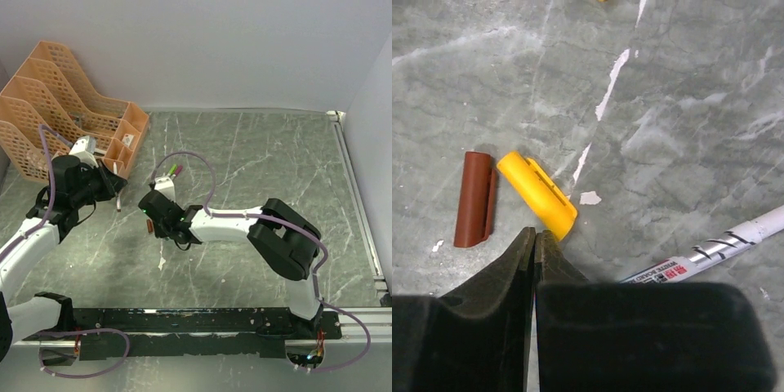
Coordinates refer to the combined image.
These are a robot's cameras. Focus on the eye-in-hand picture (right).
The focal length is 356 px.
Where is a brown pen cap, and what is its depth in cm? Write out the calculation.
Position in the image: (474, 198)
Edges: (472, 246), (483, 152)
Size in pixels = sqrt((483 - 472)**2 + (246 - 152)**2) = 95 px
Real size ~ 4.1 cm
Depth = focal length * real size / size in pixels = 356 * 4.1 / 95 = 15.4 cm
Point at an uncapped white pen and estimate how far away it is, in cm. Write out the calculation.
Position in the image: (737, 241)
Edges: (728, 230), (738, 254)
Size in pixels = sqrt((738 - 728)**2 + (254 - 230)**2) = 26 px
Real size ~ 1.0 cm
Depth = focal length * real size / size in pixels = 356 * 1.0 / 26 = 13.7 cm
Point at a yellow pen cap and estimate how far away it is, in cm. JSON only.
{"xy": [537, 193], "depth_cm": 14.8}
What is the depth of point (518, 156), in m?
0.150
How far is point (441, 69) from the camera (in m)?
0.155
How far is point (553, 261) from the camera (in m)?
0.104
